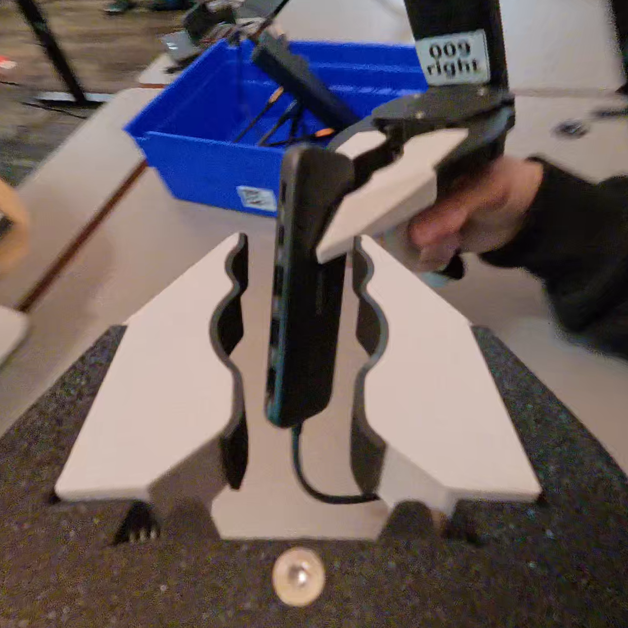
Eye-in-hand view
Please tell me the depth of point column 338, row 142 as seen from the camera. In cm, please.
24 cm
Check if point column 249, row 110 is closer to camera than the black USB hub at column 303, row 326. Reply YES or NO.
NO
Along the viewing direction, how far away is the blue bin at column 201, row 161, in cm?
43 cm
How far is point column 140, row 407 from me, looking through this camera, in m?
0.08 m
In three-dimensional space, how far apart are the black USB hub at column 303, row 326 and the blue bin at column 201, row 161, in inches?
13 in
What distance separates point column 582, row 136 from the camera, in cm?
49 cm
